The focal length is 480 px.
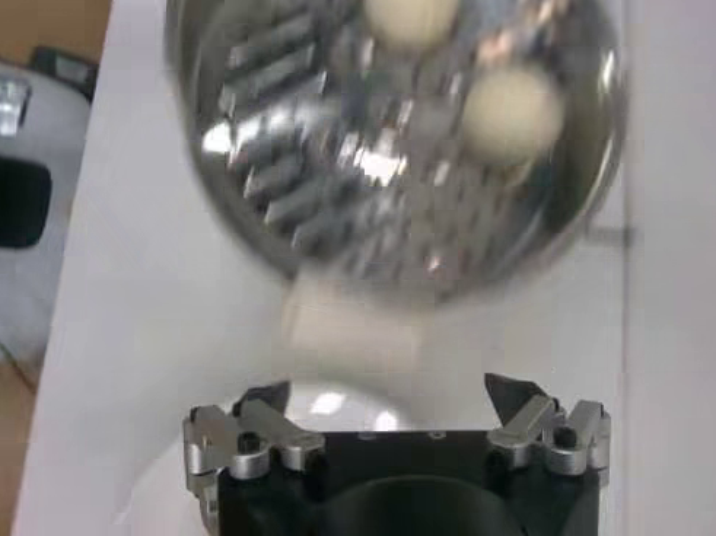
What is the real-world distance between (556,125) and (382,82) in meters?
0.130

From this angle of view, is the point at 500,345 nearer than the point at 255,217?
No

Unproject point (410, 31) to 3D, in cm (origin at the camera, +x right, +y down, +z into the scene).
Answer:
(3.7, -16.7, 34.0)

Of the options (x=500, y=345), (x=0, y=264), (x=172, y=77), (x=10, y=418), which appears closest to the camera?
(x=172, y=77)

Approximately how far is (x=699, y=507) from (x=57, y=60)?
4.759 feet

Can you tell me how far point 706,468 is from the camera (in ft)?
1.671

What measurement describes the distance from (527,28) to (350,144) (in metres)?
0.167

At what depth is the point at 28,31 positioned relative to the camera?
1186 millimetres

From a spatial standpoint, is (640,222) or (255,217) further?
(640,222)

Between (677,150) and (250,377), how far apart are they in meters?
0.557

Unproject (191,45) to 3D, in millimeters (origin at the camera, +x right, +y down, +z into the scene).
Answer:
(-106, -142, 311)

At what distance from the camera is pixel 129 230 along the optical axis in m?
0.460

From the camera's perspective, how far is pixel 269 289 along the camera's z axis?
0.475 m

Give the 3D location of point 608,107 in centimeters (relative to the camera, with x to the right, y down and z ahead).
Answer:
(16.9, -10.9, 32.0)

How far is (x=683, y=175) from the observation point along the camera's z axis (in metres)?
0.566

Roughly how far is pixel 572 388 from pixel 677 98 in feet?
1.244

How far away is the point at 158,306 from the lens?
45.3cm

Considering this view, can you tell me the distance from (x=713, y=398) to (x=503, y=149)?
0.421 metres

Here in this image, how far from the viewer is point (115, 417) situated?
0.431 m

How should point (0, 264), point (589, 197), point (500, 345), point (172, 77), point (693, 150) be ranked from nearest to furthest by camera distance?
point (172, 77)
point (589, 197)
point (500, 345)
point (693, 150)
point (0, 264)

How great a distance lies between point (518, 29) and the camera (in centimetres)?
37.3

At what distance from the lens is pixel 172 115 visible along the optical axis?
484mm

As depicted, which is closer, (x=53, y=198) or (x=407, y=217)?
(x=407, y=217)
